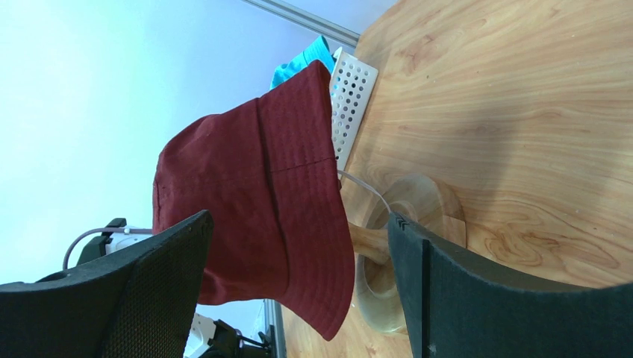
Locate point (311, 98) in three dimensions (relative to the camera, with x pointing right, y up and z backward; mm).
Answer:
(-1, 46, -188)

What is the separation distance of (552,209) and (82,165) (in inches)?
38.89

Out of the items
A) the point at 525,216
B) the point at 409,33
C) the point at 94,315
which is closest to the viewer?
the point at 94,315

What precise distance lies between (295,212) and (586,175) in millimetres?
165

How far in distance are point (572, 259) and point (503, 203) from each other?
6.1cm

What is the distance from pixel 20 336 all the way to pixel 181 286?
2.34 inches

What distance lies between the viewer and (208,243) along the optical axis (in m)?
0.143

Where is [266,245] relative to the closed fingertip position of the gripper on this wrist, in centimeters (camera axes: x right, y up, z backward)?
(-2.5, -2.6, -6.3)

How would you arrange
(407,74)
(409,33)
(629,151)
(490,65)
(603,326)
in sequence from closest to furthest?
(603,326), (629,151), (490,65), (407,74), (409,33)

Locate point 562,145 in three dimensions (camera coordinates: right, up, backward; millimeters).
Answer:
(153, 20, -194)

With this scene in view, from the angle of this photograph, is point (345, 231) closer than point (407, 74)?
Yes

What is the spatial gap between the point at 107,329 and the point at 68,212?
3.231ft

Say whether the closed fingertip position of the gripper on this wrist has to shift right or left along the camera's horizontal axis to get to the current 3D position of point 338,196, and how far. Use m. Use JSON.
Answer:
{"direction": "right", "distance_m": 0.020}

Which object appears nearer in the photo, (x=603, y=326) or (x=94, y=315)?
(x=603, y=326)

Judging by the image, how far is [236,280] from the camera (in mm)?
229

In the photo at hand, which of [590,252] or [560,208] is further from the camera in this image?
[560,208]

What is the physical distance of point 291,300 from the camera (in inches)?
9.98

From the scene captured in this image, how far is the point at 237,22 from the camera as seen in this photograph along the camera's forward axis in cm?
83.4

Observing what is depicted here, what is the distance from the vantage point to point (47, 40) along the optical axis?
0.771 meters

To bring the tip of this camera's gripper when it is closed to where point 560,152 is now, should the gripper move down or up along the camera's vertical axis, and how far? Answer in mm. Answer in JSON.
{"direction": "up", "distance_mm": 35}

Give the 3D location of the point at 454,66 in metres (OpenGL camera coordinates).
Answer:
(0.152, 0.119, -0.345)

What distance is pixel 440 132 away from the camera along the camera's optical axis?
1.088 ft

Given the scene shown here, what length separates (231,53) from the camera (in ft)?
2.769

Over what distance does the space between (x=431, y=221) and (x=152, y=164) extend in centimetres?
80.2

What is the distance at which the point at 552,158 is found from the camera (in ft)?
0.652

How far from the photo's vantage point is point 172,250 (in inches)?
4.18

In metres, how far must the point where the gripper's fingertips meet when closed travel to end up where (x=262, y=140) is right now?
0.072
